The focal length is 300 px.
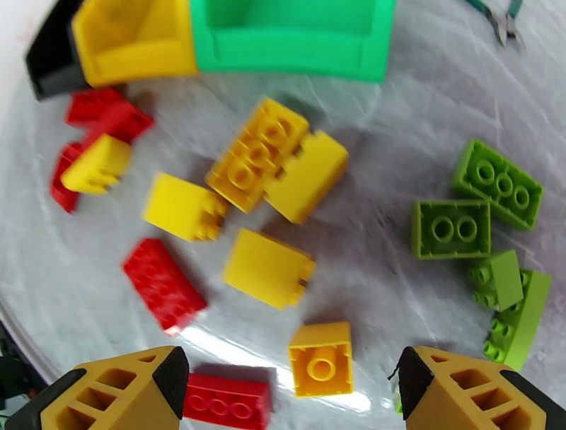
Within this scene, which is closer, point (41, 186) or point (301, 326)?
point (301, 326)

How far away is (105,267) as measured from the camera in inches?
8.35

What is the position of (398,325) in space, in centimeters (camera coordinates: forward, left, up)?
(17.0, -6.8, -6.8)

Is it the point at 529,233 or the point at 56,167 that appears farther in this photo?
the point at 56,167

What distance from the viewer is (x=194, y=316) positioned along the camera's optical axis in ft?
0.599

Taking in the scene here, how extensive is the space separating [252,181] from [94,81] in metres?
0.176

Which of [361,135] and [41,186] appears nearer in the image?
[361,135]

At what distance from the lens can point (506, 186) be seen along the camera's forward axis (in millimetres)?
145

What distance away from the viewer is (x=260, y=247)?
157mm

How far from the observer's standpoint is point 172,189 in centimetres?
17.0

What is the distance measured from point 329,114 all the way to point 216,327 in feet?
0.532

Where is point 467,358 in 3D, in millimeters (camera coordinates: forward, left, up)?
(72, -56, -45)

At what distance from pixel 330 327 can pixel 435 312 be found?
0.226ft

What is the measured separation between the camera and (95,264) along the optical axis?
0.704ft

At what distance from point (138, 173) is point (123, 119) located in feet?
0.154

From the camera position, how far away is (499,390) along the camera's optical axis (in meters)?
0.054

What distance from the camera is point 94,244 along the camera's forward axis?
0.709 ft
